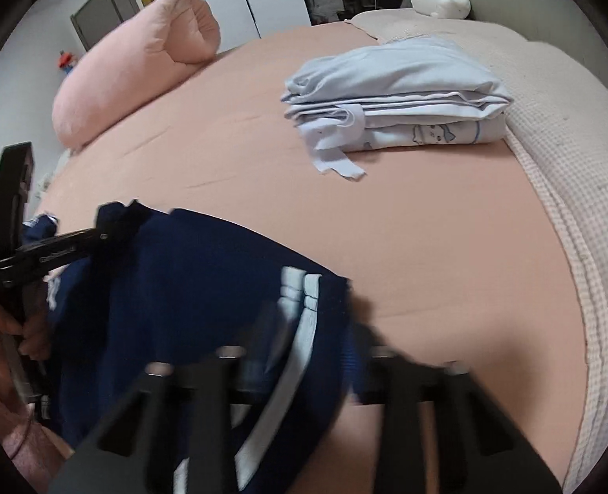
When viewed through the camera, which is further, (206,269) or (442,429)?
(206,269)

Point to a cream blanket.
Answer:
(560, 165)

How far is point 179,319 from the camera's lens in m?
0.12

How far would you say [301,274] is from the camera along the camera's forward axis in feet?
0.37

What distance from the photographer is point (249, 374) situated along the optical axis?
0.07m

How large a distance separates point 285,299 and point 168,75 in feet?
2.81

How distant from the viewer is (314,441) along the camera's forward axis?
83mm

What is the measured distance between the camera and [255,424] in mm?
82

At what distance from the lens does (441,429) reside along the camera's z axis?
0.05 metres

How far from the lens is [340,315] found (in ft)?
0.33

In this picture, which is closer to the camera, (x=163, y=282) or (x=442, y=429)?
(x=442, y=429)

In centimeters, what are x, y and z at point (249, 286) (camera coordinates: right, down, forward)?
(-2.7, 2.0, 11.8)

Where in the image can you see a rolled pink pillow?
(129,75)

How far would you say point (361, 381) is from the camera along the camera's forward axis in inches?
2.65

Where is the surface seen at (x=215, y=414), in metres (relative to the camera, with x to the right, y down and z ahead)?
(-0.023, 0.044, 0.049)

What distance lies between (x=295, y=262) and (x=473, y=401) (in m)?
0.10

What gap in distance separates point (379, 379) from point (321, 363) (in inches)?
1.30

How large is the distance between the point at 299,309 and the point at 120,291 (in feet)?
0.44

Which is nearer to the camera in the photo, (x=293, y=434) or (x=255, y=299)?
(x=293, y=434)
